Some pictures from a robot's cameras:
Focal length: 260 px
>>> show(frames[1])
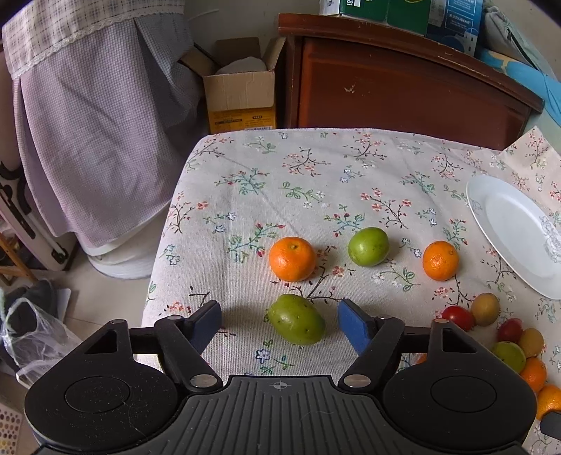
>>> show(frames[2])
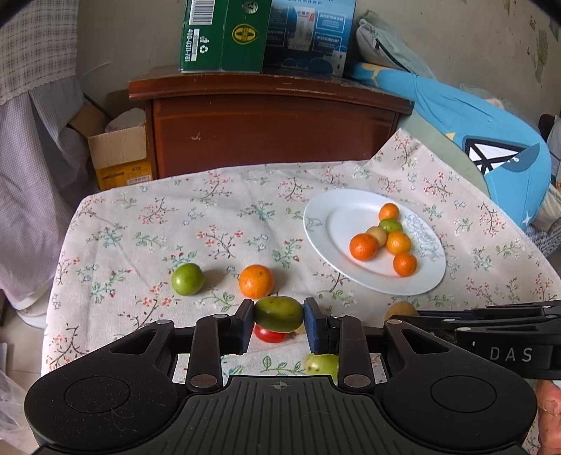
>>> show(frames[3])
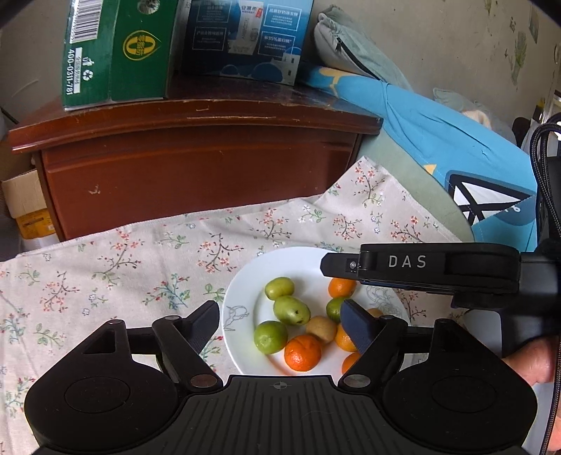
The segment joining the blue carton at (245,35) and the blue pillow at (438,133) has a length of 382 millimeters.
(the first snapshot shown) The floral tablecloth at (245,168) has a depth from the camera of 277 millimeters.
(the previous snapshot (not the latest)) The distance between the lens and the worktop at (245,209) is 347 millimeters.
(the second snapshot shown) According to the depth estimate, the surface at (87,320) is 190 millimeters from the camera.
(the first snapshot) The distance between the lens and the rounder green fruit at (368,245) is 182 millimeters.
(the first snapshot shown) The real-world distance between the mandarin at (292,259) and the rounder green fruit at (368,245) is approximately 57 millimeters.
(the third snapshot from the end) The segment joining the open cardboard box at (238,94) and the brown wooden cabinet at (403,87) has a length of 272 millimeters.
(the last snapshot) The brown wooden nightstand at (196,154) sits 281 millimeters from the camera.
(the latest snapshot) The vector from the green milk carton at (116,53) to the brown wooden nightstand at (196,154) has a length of 154 millimeters.
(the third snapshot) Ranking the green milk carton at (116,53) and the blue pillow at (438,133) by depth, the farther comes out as the blue pillow.
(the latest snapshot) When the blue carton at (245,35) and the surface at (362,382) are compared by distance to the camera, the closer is the surface at (362,382).
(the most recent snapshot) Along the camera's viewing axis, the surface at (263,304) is 260 millimeters out.
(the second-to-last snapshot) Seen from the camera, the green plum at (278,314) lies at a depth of 143 millimeters.
